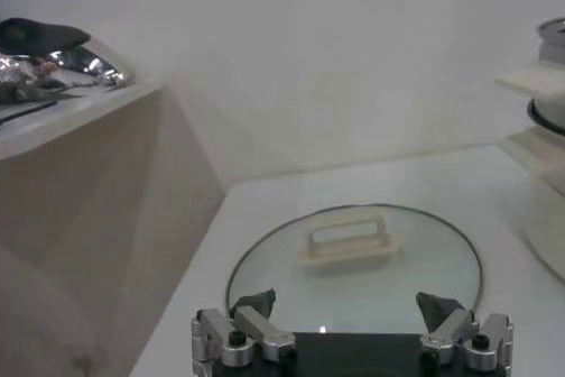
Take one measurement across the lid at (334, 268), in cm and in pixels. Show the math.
Actual size ≈ 27.9 cm
Edges: (235, 268), (480, 268)
Size in the image = 480 - 235 = 245 px
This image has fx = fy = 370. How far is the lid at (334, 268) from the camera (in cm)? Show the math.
Distance = focal length × actual size / size in the image = 370 × 27.9 / 245 = 42.1 cm
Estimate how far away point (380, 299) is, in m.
0.37
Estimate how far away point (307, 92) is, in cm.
62.1
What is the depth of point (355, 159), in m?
0.68
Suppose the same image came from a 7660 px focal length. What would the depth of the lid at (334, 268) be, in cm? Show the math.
Distance = focal length × actual size / size in the image = 7660 × 27.9 / 245 = 872.3 cm
